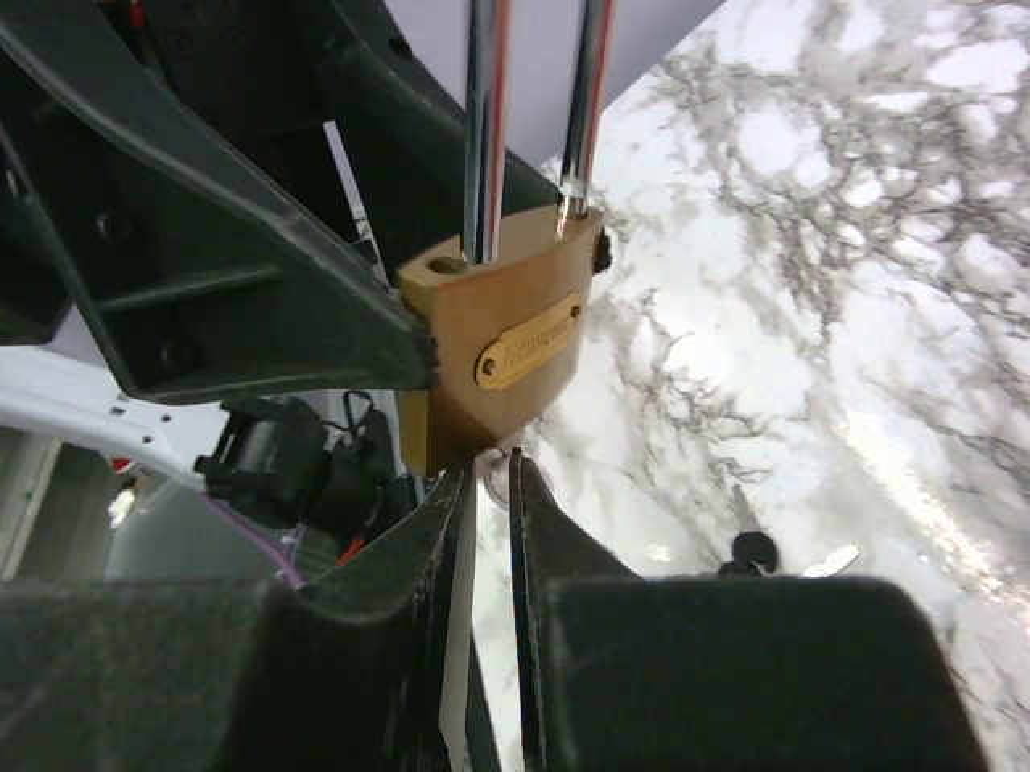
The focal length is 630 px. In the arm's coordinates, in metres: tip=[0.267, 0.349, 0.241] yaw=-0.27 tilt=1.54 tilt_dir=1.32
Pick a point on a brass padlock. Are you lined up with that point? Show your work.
Brass padlock: pixel (502, 317)
Going straight down, the gripper lands at: (493, 472)
Gap right in the picture ~ 0.028 m
Gap up in the picture ~ 0.009 m
Picture right, in the arm's axes = (cos(yaw), sin(yaw)) = (cos(-0.27), sin(-0.27)) = (0.964, -0.267)
Picture up, in the arm's axes = (-sin(yaw), cos(yaw)) = (0.267, 0.964)
Move = gap right * picture right + gap up * picture up = 0.028 * (0.964, -0.267) + 0.009 * (0.267, 0.964) = (0.029, 0.001) m
Target = tip + move = (0.267, 0.349) + (0.029, 0.001) = (0.296, 0.350) m
Distance to move = sqrt(0.029**2 + 0.001**2) = 0.029 m
Lined up (within 0.02 m)? 0.029 >= 0.02, so no
